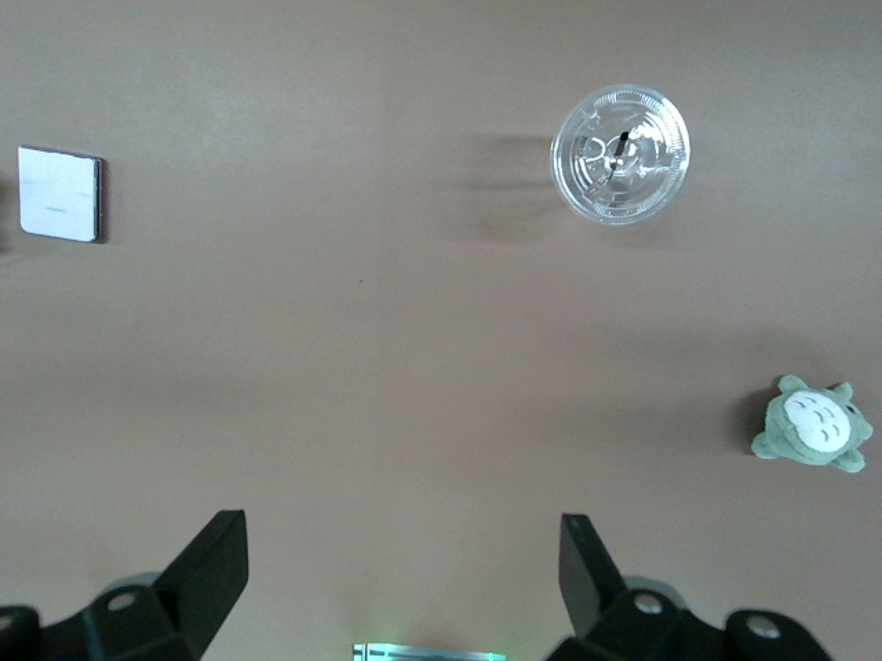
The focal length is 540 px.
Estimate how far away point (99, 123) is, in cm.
53.2
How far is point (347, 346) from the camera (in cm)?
57.9
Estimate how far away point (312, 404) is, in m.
0.597
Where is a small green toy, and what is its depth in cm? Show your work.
Pixel: (816, 427)
Opposite edges: (807, 465), (820, 389)
Size in pixels = √((820 − 807)² + (465 − 389)²) = 77 px
Physical size ≈ 7.7 cm
Distance = focal length × physical size / size in pixels = 540 × 7.7 / 77 = 54.0 cm
